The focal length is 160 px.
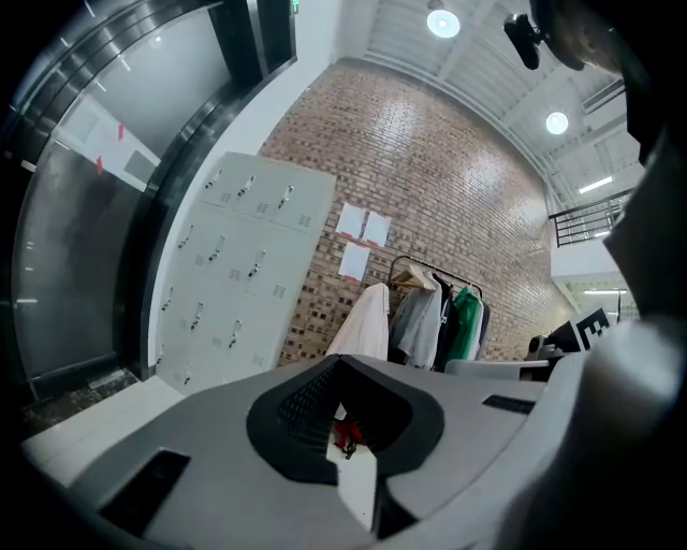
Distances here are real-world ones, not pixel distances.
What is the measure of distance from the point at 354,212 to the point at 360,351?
1.165 meters

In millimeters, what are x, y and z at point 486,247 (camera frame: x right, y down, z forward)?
(1873, -323, 1674)

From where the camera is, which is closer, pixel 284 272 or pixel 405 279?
pixel 284 272

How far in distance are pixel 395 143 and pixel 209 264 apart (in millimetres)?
2243

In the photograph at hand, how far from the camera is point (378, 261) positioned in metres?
1.435

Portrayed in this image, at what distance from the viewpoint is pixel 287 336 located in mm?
1286

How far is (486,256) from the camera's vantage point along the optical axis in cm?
166.0

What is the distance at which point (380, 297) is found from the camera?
110.3 cm

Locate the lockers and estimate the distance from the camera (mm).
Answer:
[236,269], 869 mm

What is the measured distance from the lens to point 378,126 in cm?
159.9

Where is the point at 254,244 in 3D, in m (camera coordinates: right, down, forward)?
(-0.522, -0.169, 0.897)

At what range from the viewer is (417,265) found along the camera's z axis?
48.04 inches

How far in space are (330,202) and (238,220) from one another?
698 mm

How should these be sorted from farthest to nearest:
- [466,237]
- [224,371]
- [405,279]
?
[466,237] → [405,279] → [224,371]

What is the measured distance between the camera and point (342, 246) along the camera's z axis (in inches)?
55.33

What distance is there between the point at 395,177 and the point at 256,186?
1.373m

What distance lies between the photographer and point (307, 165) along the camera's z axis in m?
1.425

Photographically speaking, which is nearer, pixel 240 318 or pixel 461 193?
pixel 240 318
